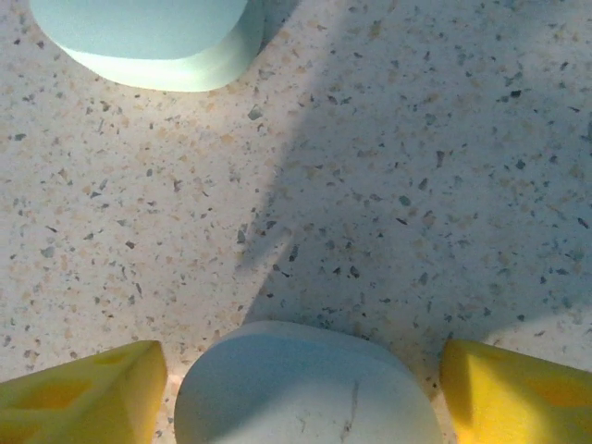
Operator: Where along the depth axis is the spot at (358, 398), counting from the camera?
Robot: around 3 inches
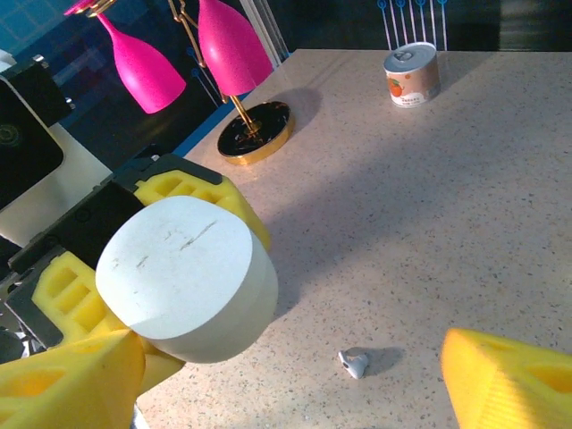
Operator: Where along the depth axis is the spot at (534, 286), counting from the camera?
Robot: around 12 inches
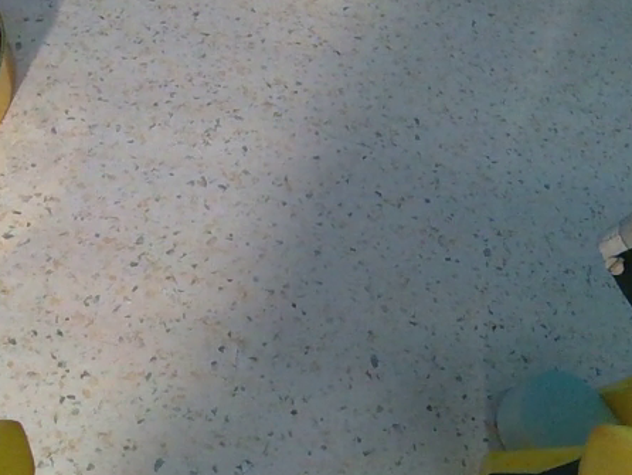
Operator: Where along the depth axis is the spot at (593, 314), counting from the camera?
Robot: around 11 inches
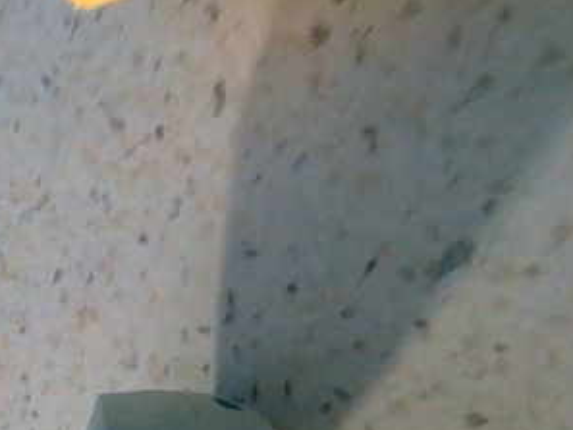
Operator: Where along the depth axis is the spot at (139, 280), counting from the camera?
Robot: around 5 inches
